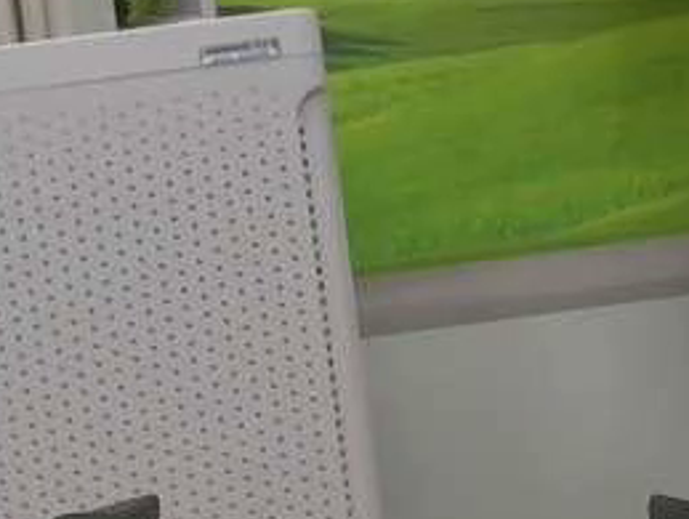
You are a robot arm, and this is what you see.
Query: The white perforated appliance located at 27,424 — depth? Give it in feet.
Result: 3
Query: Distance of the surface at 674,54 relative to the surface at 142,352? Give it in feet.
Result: 3
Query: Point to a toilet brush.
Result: toilet brush not visible
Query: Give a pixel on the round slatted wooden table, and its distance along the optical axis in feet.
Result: not in frame
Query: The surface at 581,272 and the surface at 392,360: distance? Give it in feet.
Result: 1
